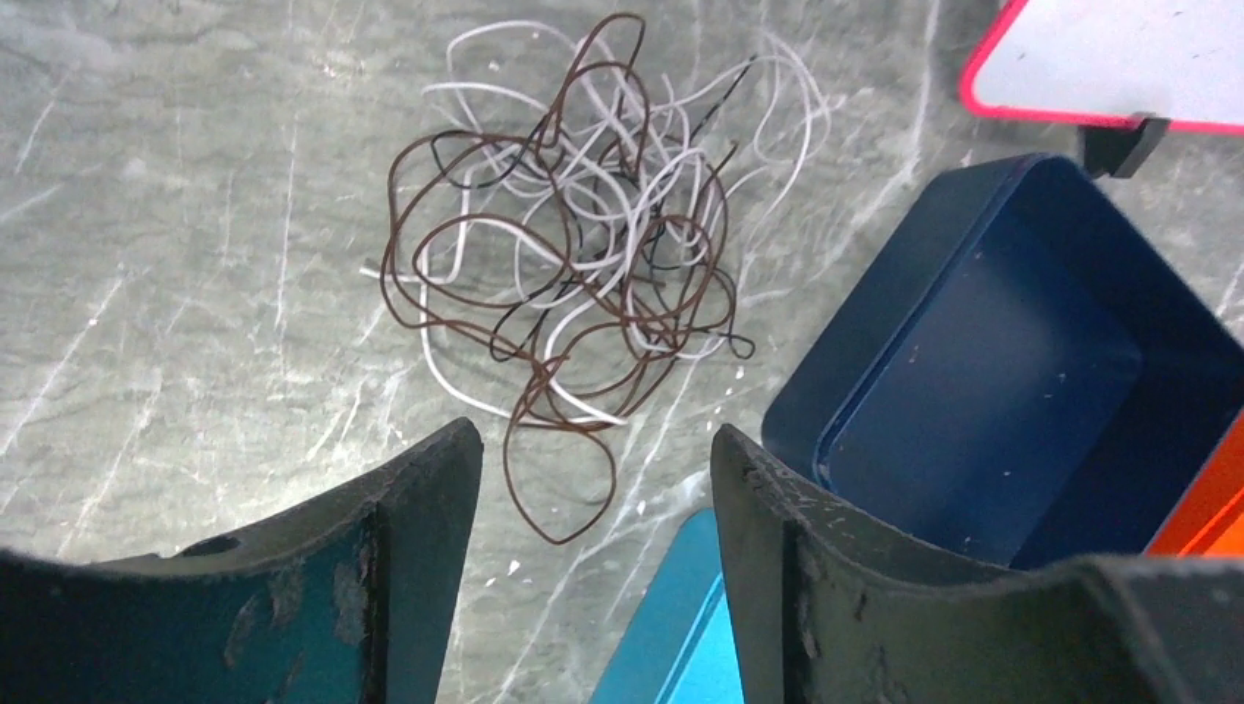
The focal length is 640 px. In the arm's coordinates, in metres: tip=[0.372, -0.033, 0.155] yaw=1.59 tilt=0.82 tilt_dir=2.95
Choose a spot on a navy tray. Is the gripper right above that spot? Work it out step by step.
Navy tray: at (1008, 402)
Where the gripper would land: (536, 365)
Error right in the image ~ 0.263 m
Error up in the image ~ -0.024 m
Image right, in the arm's axes = (cos(yaw), sin(yaw)) = (cos(1.59), sin(1.59)) = (-0.019, 1.000)
Image up, in the arm's axes = (-sin(yaw), cos(yaw)) = (-1.000, -0.019)
Move = error right * image right + error up * image up = 0.263 * (-0.019, 1.000) + (-0.024) * (-1.000, -0.019) = (0.019, 0.263) m
Goal = tip + move = (0.372, -0.033) + (0.019, 0.263) = (0.391, 0.230) m
Distance to move = sqrt(0.019**2 + 0.263**2) = 0.264 m
Lined up (within 0.02 m)? 0.264 >= 0.02, so no
